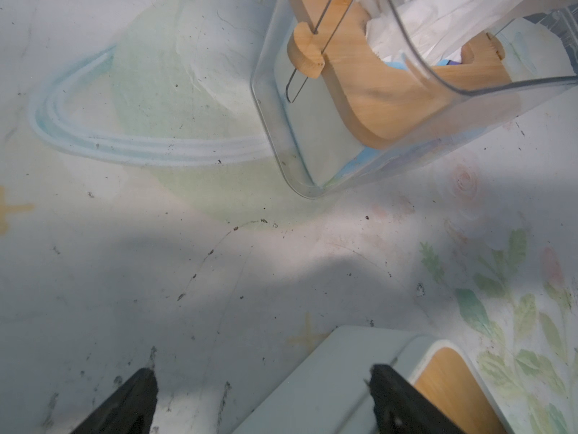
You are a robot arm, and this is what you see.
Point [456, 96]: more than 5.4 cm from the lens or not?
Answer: yes
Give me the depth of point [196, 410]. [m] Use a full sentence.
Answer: Measured from the camera, point [196, 410] is 0.123 m away.
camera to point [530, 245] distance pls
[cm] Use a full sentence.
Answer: Along the camera's viewing axis, point [530, 245] is 31.2 cm out.
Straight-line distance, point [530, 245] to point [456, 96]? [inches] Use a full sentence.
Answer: In the real scene, point [530, 245] and point [456, 96] are separated by 12.3 in, point to point.
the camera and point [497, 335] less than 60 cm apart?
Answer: yes
